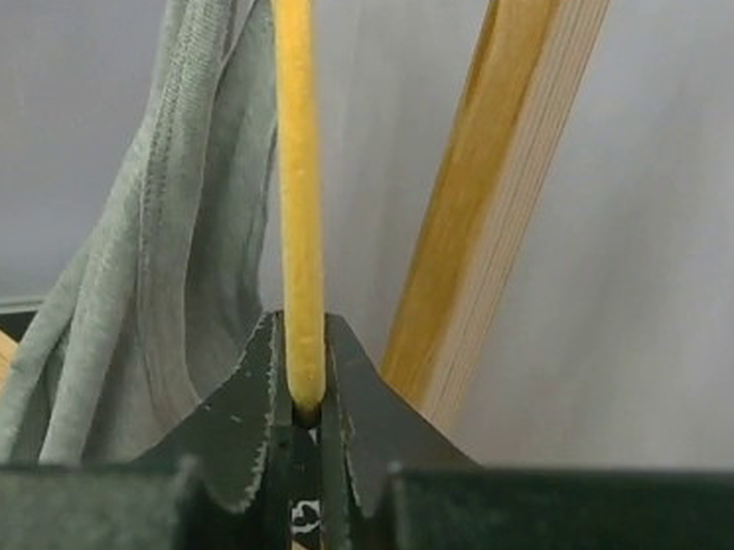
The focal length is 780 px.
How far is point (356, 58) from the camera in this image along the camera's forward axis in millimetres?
497

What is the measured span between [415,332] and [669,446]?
0.505 feet

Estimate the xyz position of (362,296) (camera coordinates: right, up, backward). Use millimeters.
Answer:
(-4, -14, -519)

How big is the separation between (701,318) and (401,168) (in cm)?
21.2

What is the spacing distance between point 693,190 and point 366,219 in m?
0.249

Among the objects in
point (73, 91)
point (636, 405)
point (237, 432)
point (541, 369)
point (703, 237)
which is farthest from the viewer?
point (73, 91)

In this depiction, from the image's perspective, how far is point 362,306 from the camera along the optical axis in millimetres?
521

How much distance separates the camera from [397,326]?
214 millimetres

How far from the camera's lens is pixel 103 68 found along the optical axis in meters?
0.668

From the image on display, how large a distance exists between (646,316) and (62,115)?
55.2cm

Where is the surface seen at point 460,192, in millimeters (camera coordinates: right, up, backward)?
(23, 21, -193)

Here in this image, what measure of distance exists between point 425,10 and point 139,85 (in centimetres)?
36.2

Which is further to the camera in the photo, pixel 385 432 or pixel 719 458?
pixel 719 458

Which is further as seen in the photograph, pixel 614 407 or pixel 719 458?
pixel 614 407

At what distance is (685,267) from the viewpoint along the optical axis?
0.294m

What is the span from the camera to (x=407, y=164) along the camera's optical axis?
0.455 metres

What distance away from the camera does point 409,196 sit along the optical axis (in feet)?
1.494

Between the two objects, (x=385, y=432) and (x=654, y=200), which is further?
(x=654, y=200)

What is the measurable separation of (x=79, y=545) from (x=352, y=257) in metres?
0.497

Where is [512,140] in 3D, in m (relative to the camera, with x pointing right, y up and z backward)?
(0.034, 0.032, -0.184)

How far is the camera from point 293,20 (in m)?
0.105

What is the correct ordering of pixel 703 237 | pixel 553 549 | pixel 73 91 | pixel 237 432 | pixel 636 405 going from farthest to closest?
pixel 73 91 → pixel 636 405 → pixel 703 237 → pixel 237 432 → pixel 553 549

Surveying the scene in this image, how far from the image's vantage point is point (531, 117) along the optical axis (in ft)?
0.611
